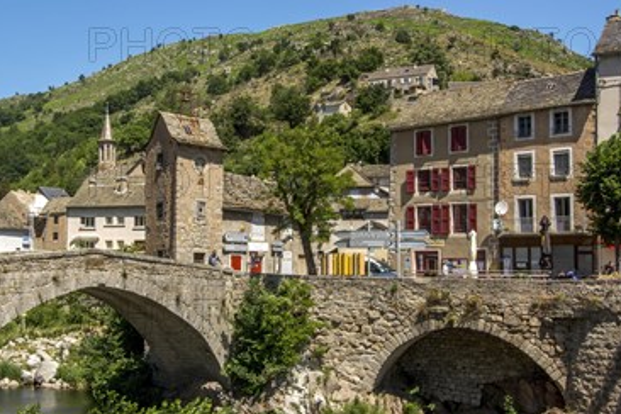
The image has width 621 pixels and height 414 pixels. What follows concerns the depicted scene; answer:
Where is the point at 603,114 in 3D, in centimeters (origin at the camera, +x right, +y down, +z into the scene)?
(1318, -416, 3787)

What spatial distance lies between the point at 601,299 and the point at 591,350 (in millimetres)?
1626

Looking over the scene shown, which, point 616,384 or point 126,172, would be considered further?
point 126,172

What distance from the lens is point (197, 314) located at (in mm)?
27945

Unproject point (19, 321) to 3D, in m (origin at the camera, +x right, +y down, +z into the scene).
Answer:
(-18.62, 7.33, 50.76)

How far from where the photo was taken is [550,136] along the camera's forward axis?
38961 millimetres

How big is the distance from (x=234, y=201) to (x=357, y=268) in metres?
7.80

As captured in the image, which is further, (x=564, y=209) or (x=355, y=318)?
(x=564, y=209)

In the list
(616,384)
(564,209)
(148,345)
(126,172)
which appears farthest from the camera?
(126,172)

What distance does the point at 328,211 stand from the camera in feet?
110

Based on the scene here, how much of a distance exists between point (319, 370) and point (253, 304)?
3.42m

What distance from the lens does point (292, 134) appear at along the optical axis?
33833 mm

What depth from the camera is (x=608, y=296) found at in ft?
84.9

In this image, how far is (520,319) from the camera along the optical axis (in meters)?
27.2

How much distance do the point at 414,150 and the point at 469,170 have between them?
333 cm

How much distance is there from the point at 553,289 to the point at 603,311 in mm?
1675

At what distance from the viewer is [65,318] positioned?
51.7 meters

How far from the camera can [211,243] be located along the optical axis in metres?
37.7

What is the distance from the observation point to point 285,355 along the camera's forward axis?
28.7 meters

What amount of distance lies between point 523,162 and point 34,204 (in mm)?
52387

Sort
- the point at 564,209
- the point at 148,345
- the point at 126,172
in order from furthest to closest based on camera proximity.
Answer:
the point at 126,172, the point at 564,209, the point at 148,345

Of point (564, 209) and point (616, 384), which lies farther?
point (564, 209)

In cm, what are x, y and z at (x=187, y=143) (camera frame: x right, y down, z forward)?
(-553, -286, 3632)
